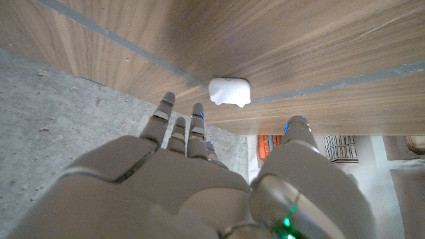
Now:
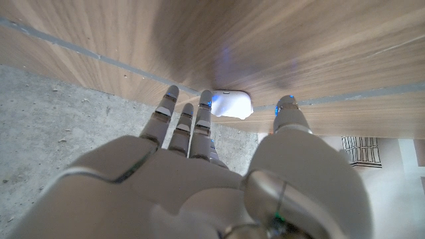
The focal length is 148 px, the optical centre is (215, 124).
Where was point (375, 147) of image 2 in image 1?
[352, 145]
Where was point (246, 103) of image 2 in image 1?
[245, 91]
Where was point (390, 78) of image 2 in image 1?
[369, 63]
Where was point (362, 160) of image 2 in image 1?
[342, 157]
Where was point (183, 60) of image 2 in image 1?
[194, 40]
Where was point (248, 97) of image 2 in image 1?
[248, 86]
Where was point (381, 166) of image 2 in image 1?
[358, 161]
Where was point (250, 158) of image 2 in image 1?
[238, 160]
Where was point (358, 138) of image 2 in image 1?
[338, 137]
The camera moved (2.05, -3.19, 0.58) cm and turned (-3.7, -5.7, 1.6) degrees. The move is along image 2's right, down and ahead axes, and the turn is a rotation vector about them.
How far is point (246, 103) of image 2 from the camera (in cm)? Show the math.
Match in image 1: (245, 91)
Lens distortion: small
With the camera's turn undone = (245, 91) rotated by (3.7, 5.7, -1.6) degrees = (260, 79)
Disparity in y = 79 − 103 = -24 px
Pixels from centre = 79 − 124 = -45 px
Depth = (focal length × move down − pixels from centre × move ahead) / disparity = (148 × (-3.19) − (-45) × 0.58) / (-24) = (-472.12 − (-26.1)) / (-24) = -446.02 / (-24) = 18.6 cm
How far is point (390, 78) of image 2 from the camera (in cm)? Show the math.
Match in image 1: (369, 63)
Lens distortion: small, but non-square pixels can throw off triangulation
Depth by eye ≈ 11.1 cm
